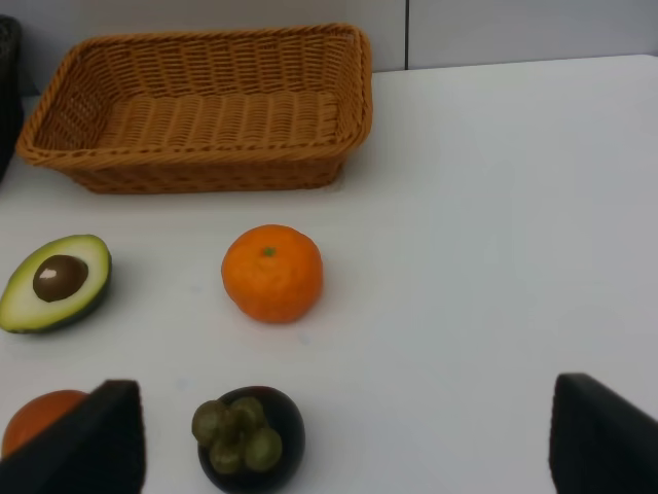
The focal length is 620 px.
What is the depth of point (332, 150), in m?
0.49
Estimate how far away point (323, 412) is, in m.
0.41
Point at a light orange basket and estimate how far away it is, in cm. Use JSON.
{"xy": [196, 114], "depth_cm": 65.6}
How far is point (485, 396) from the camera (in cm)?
40.4
